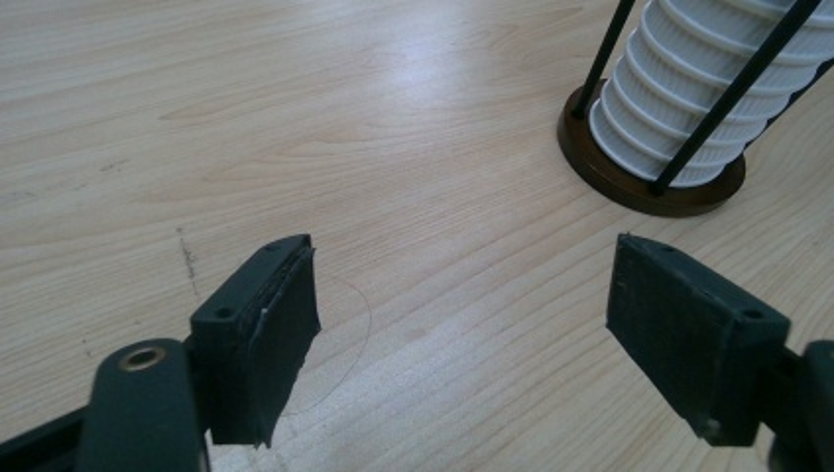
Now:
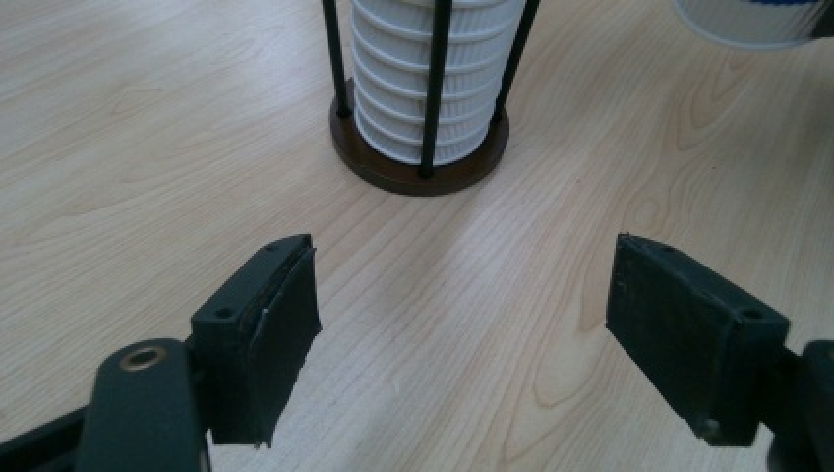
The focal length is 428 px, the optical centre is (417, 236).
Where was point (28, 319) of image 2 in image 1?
[282, 217]
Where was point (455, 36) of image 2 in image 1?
[783, 55]
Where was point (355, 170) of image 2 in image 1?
[577, 170]
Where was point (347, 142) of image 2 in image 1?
[578, 141]
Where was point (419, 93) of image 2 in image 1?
[699, 107]
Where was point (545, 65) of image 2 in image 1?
[782, 120]
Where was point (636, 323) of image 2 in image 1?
on the gripper
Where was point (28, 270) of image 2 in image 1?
[286, 177]
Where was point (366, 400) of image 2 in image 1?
[573, 388]
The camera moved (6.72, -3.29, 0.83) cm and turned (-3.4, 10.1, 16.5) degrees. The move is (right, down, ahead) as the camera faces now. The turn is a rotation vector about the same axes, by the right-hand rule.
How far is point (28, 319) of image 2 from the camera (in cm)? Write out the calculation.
In image 1: (282, 217)
Lens distortion: small
With the camera's turn undone = (282, 217) rotated by (3.4, -10.1, -16.5) degrees = (190, 243)
Disparity in x = 190 - 28 = 162 px
Pixels from centre = 190 - 417 = -227 px
Depth = (focal length × move right - pixels from centre × move ahead) / disparity = (428 × 6.72 - (-227) × 0.83) / 162 = (2876.16 - (-188.41)) / 162 = 3064.57 / 162 = 18.9 cm
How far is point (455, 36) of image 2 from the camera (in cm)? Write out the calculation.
In image 1: (783, 55)
Lens distortion: small
With the camera's turn undone = (783, 55) rotated by (3.4, -10.1, -16.5) degrees = (617, -33)
Disparity in x = 617 - 455 = 162 px
Pixels from centre = 617 - 417 = 200 px
Depth = (focal length × move right - pixels from centre × move ahead) / disparity = (428 × 6.72 - 200 × 0.83) / 162 = (2876.16 - 166) / 162 = 2710.16 / 162 = 16.7 cm
